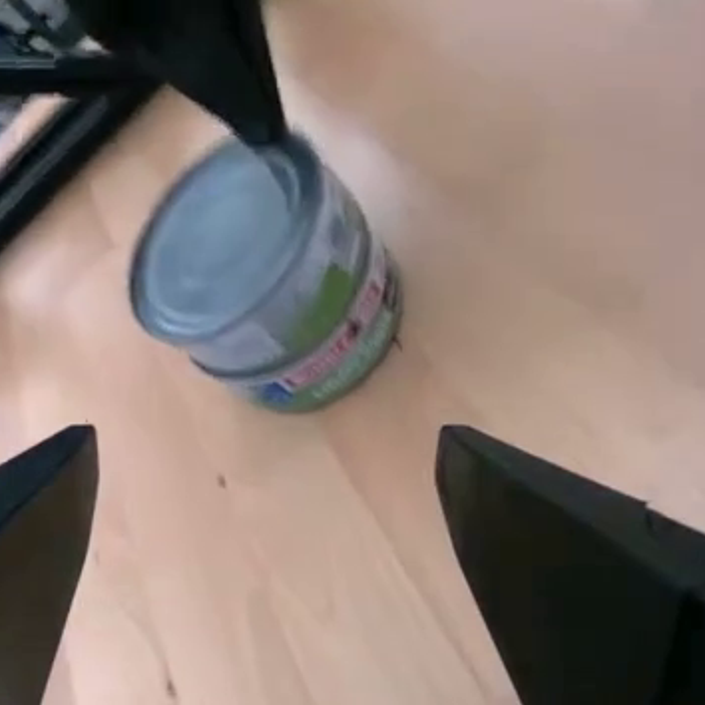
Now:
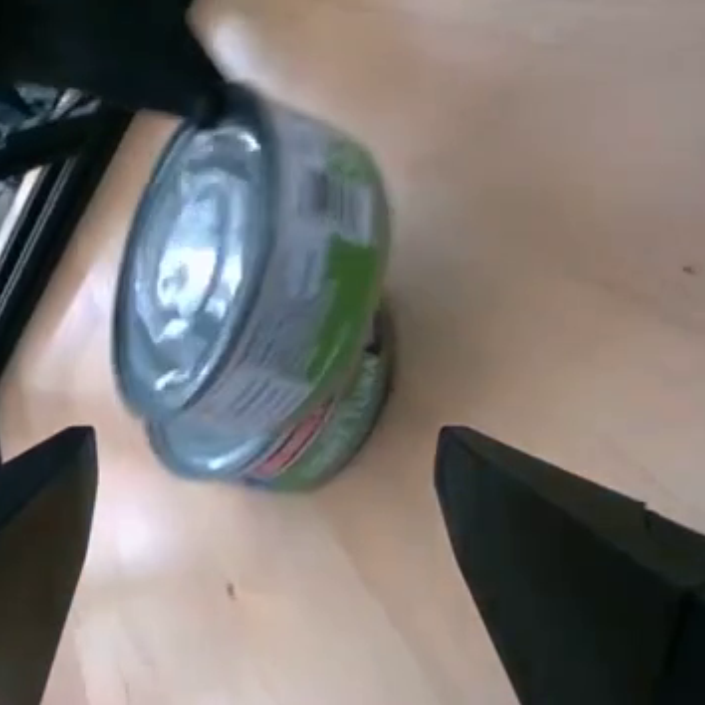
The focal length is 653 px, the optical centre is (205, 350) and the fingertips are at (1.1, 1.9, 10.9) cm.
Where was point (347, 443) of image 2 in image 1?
[359, 375]
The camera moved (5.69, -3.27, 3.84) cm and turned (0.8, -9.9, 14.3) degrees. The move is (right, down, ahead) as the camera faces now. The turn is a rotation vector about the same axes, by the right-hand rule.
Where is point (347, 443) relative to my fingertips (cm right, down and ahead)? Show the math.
In image 1: (359, 375)
Lens distortion: small
Corrected for the turn = (359, 375) rotated by (-0.8, 9.9, -14.3) degrees = (486, 330)
Disparity in x = 486 - 347 = 139 px
Pixels from centre = 486 - 205 = 281 px
Depth = (focal length * move right - pixels from centre * move ahead) / disparity = (653 * 5.69 - 281 * 3.84) / 139 = (3715.57 - 1079.04) / 139 = 2636.53 / 139 = 19.0 cm
Right of the camera = (x - centre x) * depth / focal length = (347 - 205) * 19.0 / 653 = 4.1 cm
Down from the camera = (y - centre y) * depth / focal length = (443 - 350) * 19.0 / 653 = 2.7 cm
Offset = (right, down, depth) - fingertips = (4.1, 2.7, 19.0) - (1.1, 1.9, 10.9) = (3.0, 0.8, 8.1) cm
Between the fingers? no
